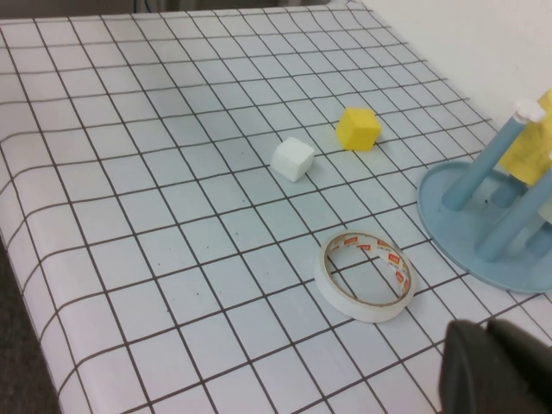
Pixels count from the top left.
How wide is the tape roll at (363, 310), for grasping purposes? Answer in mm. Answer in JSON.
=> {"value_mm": 86}
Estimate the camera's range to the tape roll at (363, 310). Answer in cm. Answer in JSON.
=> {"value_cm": 42.8}
